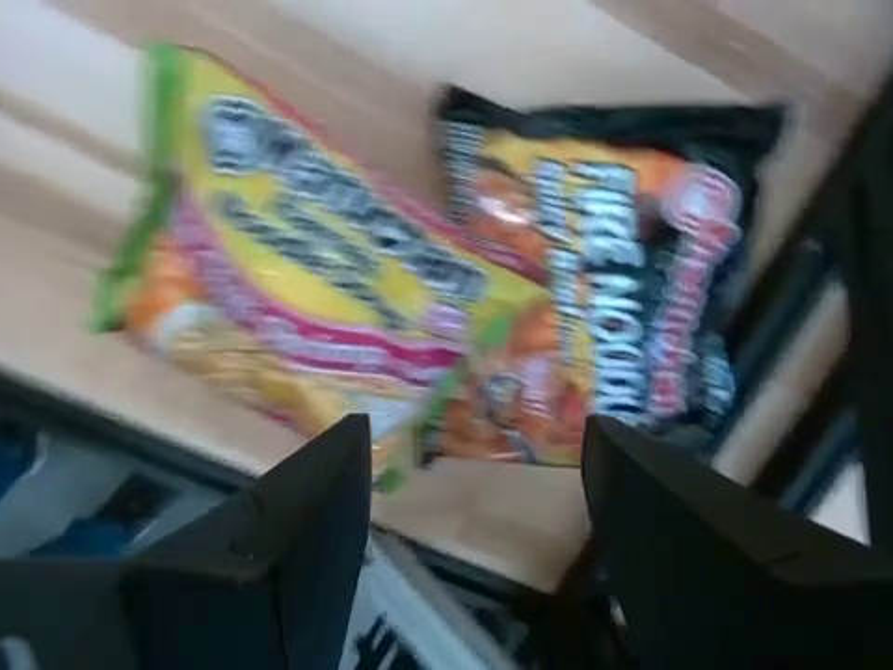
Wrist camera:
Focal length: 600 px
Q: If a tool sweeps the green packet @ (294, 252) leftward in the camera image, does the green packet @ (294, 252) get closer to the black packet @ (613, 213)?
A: no
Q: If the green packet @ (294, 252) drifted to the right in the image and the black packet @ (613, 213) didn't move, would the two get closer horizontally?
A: yes
